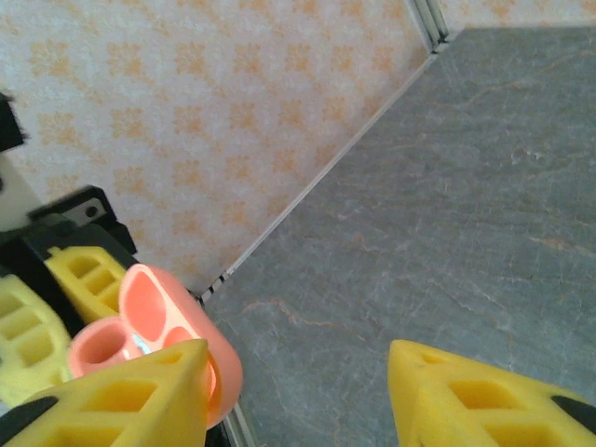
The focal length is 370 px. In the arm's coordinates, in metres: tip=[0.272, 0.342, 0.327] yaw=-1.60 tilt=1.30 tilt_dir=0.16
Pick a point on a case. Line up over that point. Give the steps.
Case: at (177, 328)
Spot straight below the gripper: below the image
Error right in the image ~ -0.031 m
Error up in the image ~ 0.010 m
Image right, in the arm's axes = (cos(yaw), sin(yaw)) = (cos(-1.60), sin(-1.60)) = (-0.029, -1.000)
Image up, in the arm's axes = (-sin(yaw), cos(yaw)) = (1.000, -0.029)
Move = error right * image right + error up * image up = -0.031 * (-0.029, -1.000) + 0.010 * (1.000, -0.029) = (0.011, 0.031) m
Target = tip + move = (0.272, 0.342) + (0.011, 0.031) = (0.283, 0.373) m
Distance to move = sqrt(0.011**2 + 0.031**2) = 0.033 m
Lined up before moving (within 0.02 m)? 0.033 >= 0.02, so no
